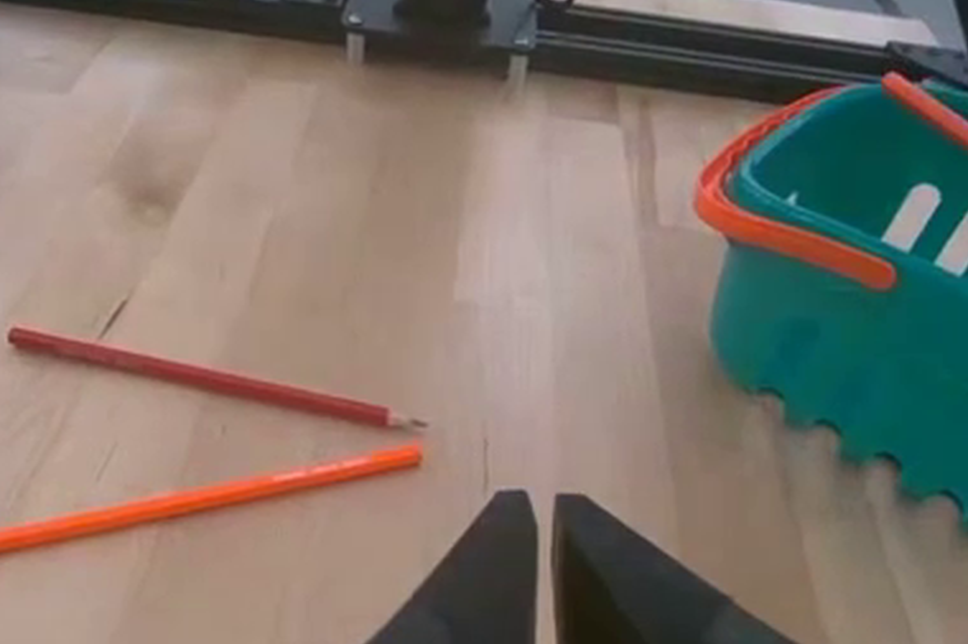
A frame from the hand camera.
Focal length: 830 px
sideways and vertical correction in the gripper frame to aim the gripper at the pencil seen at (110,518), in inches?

Left: 5.1 inches, then down: 3.1 inches

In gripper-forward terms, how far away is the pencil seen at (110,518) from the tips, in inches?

6.3 inches

